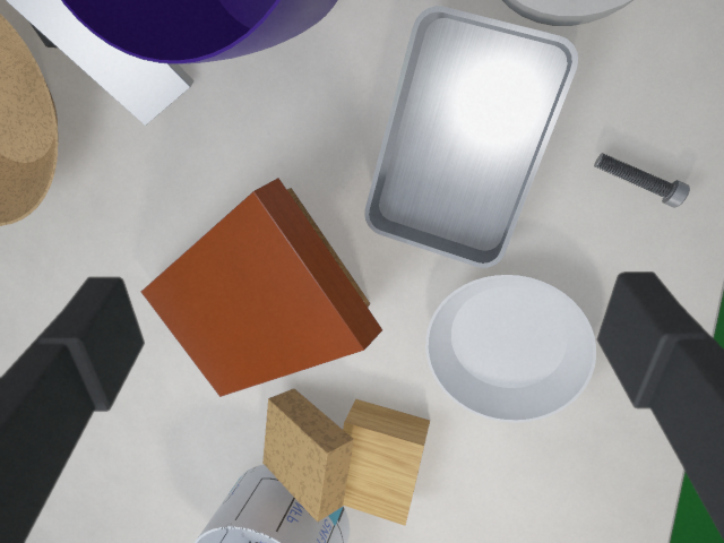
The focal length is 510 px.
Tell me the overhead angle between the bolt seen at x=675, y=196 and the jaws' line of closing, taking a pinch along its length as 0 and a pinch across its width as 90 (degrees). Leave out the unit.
23
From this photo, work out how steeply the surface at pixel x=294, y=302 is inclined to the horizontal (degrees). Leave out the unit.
22
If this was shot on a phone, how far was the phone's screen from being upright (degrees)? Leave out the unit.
65
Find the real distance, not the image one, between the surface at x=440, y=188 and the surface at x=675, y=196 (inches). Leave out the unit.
5.6
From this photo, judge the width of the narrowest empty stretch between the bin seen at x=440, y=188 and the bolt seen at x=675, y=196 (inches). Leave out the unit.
1.3
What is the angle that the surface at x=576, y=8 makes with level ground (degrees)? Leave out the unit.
0
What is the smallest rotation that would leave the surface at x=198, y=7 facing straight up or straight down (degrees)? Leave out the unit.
77
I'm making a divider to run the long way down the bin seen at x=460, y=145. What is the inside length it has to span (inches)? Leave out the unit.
5.4
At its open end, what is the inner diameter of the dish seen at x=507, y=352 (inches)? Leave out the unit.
4.4
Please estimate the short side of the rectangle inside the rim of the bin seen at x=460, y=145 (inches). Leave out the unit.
3.5
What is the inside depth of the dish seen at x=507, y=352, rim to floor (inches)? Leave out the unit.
0.8
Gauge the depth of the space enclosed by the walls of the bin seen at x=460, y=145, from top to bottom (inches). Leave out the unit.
1.1
